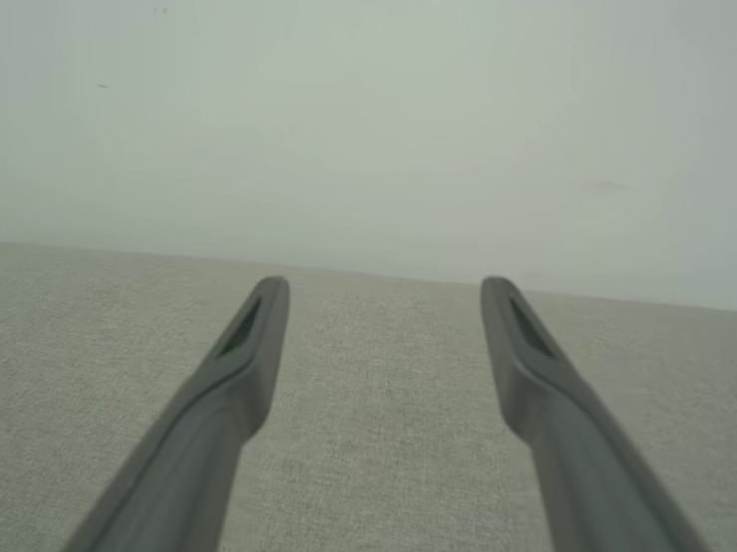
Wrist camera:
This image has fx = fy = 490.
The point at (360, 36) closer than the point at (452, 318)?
no
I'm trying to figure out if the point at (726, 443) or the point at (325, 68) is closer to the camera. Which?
the point at (726, 443)
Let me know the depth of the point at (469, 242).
25.0 inches
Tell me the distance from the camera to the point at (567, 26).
19.7 inches
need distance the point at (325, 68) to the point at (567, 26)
10.7 inches
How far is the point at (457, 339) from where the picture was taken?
15.4 inches
